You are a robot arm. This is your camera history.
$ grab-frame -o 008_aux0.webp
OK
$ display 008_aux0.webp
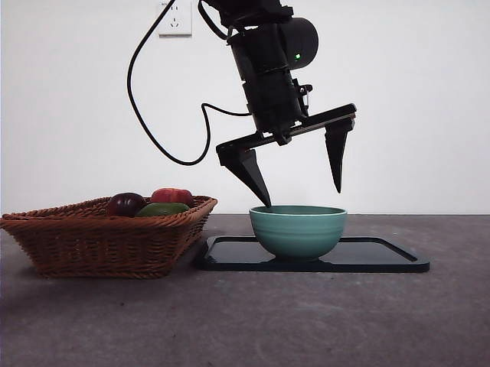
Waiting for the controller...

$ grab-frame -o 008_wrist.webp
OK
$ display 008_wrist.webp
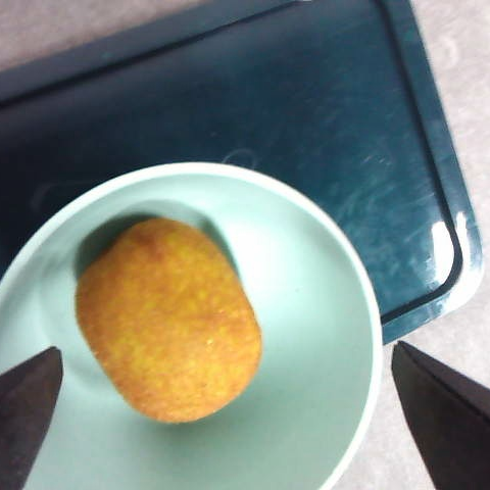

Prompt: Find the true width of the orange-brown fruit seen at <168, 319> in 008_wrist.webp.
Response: 2.0 inches

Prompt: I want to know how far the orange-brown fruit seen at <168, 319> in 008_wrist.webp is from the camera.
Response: 5.6 inches

